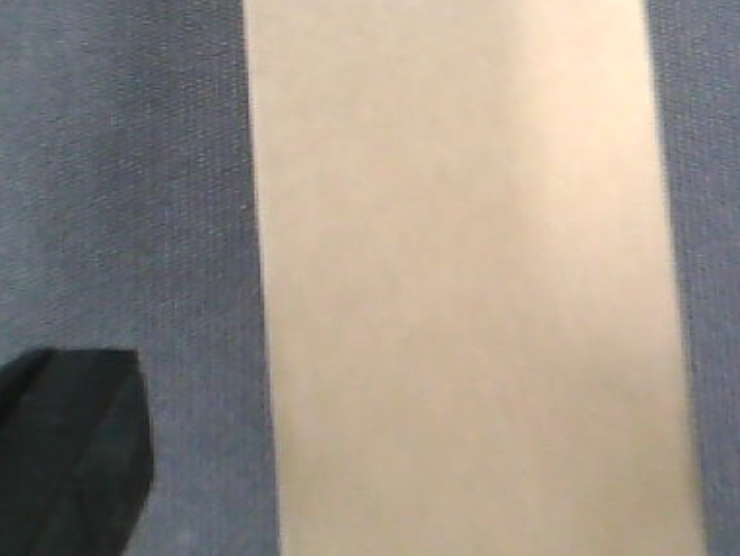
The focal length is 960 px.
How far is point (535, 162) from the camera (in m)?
0.120
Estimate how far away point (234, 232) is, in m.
0.267
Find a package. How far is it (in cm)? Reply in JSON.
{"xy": [457, 195], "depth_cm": 12.0}
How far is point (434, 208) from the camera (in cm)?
11.9
